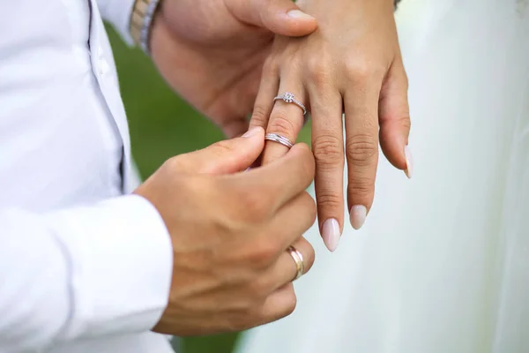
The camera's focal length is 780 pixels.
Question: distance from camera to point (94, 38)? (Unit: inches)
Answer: 22.2

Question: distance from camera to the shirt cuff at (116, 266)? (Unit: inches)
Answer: 17.7

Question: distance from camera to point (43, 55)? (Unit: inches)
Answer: 20.9

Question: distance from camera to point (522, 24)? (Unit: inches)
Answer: 26.3

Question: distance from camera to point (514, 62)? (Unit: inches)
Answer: 25.9

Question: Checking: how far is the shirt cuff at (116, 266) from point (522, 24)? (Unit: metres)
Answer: 0.417

